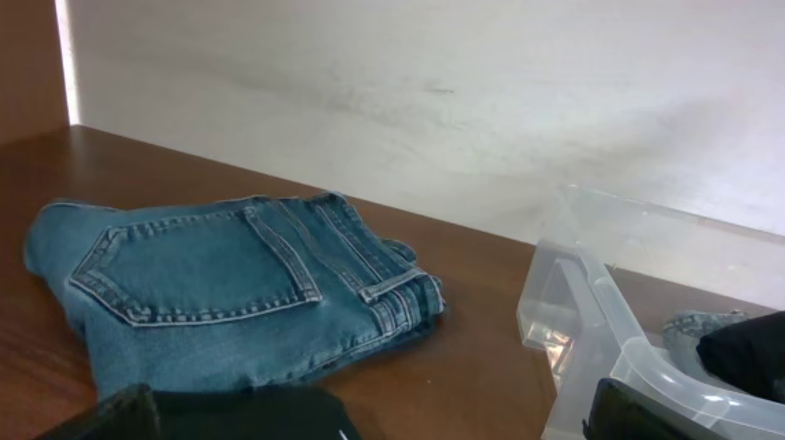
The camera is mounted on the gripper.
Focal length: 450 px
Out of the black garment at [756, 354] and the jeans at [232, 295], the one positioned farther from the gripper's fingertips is the black garment.
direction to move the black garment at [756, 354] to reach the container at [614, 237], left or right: left
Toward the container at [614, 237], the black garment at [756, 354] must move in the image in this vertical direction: up.
